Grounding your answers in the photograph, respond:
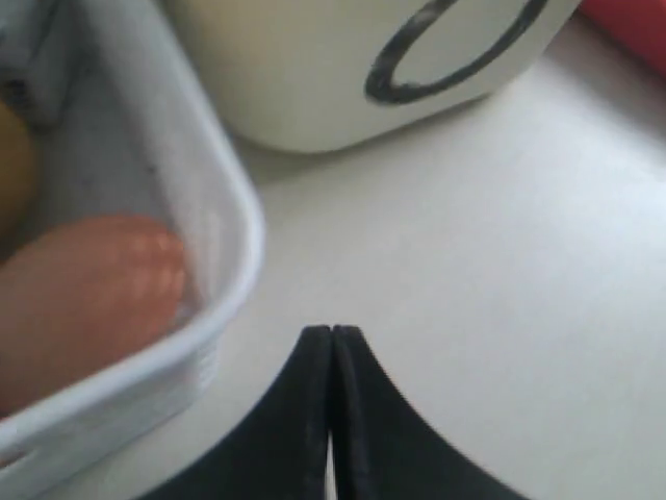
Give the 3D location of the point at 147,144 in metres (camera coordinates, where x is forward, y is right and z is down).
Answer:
(0.182, -0.065, -0.029)

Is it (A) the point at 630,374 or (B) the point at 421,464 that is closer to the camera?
(B) the point at 421,464

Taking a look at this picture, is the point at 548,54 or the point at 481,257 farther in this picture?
the point at 548,54

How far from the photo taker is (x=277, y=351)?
0.544 ft

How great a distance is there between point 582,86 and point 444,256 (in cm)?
11.5

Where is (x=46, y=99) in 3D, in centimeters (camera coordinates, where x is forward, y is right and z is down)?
(17.5, -9.6, -4.3)

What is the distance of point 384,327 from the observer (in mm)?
174

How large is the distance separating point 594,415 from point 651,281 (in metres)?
0.060

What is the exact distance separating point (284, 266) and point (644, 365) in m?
0.130

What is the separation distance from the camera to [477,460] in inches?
6.26

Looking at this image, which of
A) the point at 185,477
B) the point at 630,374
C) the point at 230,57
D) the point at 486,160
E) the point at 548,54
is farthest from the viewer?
the point at 548,54

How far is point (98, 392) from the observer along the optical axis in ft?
0.276

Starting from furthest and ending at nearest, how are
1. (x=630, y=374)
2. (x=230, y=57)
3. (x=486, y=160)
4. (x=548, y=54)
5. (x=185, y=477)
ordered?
(x=548, y=54) > (x=486, y=160) > (x=630, y=374) > (x=230, y=57) > (x=185, y=477)

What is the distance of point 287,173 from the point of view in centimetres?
19.6

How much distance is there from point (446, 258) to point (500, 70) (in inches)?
3.00

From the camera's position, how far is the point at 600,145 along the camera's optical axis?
0.731 feet

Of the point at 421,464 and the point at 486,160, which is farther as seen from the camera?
the point at 486,160

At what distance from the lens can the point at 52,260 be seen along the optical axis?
13.3 cm

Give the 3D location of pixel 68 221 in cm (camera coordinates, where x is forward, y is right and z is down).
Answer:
(17.2, -8.7, -0.2)

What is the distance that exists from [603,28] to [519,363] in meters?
0.179

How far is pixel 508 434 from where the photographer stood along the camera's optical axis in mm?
163

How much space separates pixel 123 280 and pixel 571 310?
0.495 feet

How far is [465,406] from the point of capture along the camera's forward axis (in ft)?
0.544
